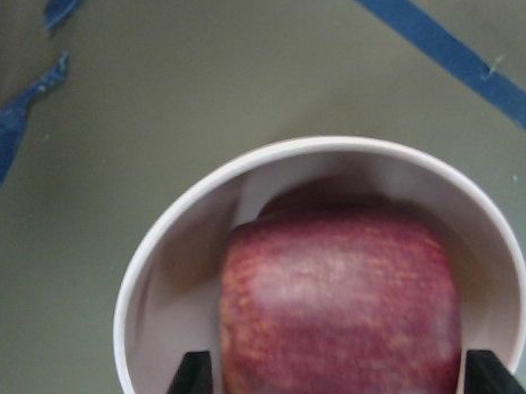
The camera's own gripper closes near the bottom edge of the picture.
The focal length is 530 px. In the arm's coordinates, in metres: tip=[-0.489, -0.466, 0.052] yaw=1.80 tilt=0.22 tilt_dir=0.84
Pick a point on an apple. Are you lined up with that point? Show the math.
Apple: pixel (341, 335)
Where the gripper would land: (337, 376)
Error right in the image ~ -0.001 m
Error up in the image ~ 0.022 m
Image right, in the arm's axes = (cos(yaw), sin(yaw)) = (cos(1.80), sin(1.80)) = (-0.227, 0.974)
Image up, in the arm's axes = (-sin(yaw), cos(yaw)) = (-0.974, -0.227)
Move = error right * image right + error up * image up = -0.001 * (-0.227, 0.974) + 0.022 * (-0.974, -0.227) = (-0.021, -0.006) m
New position = tip + move = (-0.489, -0.466) + (-0.021, -0.006) = (-0.510, -0.472) m
Length of the move = sqrt((-0.021)**2 + (-0.006)**2) = 0.022 m
Lined up (within 0.02 m)? 0.022 >= 0.02, so no
